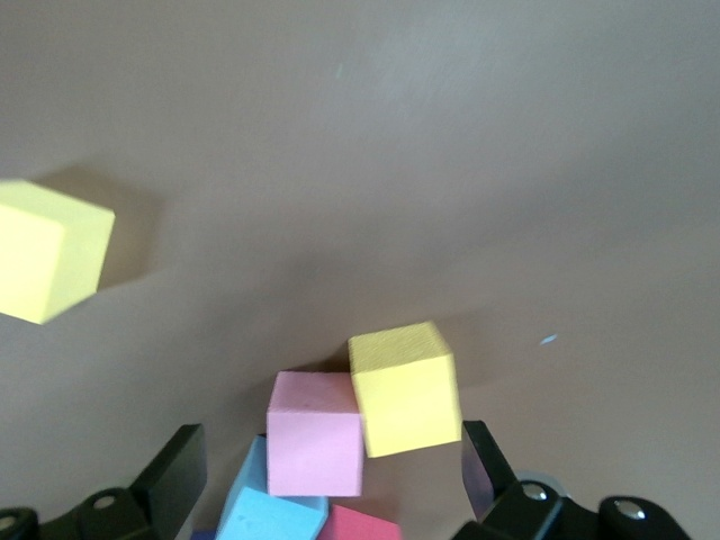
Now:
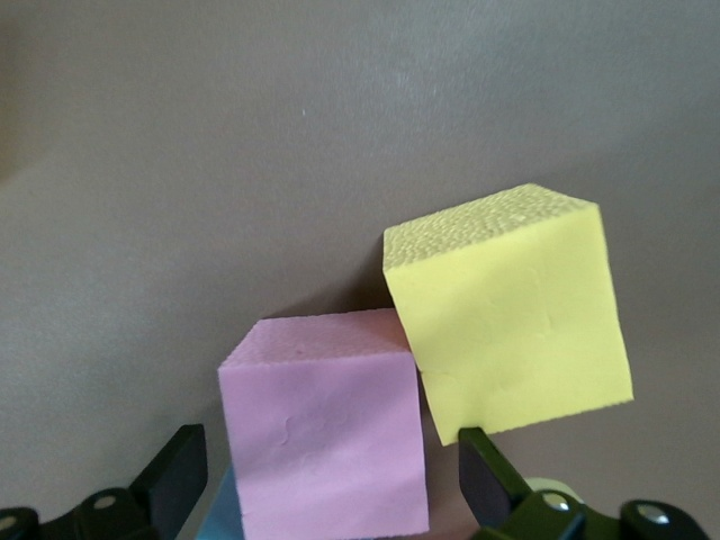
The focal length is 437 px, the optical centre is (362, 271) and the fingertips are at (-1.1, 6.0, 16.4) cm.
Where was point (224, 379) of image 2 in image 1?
[267, 420]
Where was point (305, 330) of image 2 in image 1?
[307, 385]
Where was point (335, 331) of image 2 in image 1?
[323, 389]
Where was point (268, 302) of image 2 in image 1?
[284, 364]
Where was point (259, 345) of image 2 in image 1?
[284, 396]
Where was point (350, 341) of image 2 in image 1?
[332, 399]
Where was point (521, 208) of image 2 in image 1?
[419, 345]
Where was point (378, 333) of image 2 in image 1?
[341, 397]
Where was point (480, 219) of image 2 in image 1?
[400, 347]
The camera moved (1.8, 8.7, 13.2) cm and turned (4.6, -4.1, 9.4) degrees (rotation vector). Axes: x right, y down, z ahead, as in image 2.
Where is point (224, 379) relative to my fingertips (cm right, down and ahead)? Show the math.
Match in image 1: (267, 420)
Lens distortion: small
Without the rotation = (267, 420) rotated by (-4.6, 4.1, -9.4) degrees = (326, 470)
Disparity in x = 326 - 224 = 102 px
Pixels from centre = 326 - 362 = -36 px
Depth = (focal length * move right - pixels from centre * move ahead) / disparity = (437 * 1.8 - (-36) * 13.2) / 102 = (786.6 - (-475.2)) / 102 = 1261.8 / 102 = 12.4 cm
Right of the camera = (x - centre x) * depth / focal length = (224 - 362) * 12.4 / 437 = -3.9 cm
Down from the camera = (y - centre y) * depth / focal length = (379 - 271) * 12.4 / 437 = 3.1 cm
Offset = (right, down, depth) - fingertips = (-3.9, 3.1, 12.4) - (-1.1, 6.0, 16.4) = (-2.8, -2.9, -4.0) cm
Between the fingers? no
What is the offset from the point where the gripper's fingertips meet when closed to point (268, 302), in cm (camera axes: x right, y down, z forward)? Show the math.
Match in image 1: (284, 364)
Lens distortion: small
Without the rotation = (284, 364) rotated by (-4.6, 4.1, -9.4) degrees = (334, 409)
Disparity in y = 409 - 302 = 107 px
Pixels from centre = 409 - 271 = 138 px
Depth = (focal length * move down - pixels from centre * move ahead) / disparity = (437 * 8.7 - 138 * 13.2) / 107 = (3801.9 - 1821.6) / 107 = 1980.3 / 107 = 18.5 cm
Right of the camera = (x - centre x) * depth / focal length = (268 - 362) * 18.5 / 437 = -4.0 cm
Down from the camera = (y - centre y) * depth / focal length = (302 - 271) * 18.5 / 437 = 1.3 cm
Offset = (right, down, depth) - fingertips = (-4.0, 1.3, 18.5) - (-1.1, 6.0, 16.4) = (-2.9, -4.7, 2.1) cm
Between the fingers? no
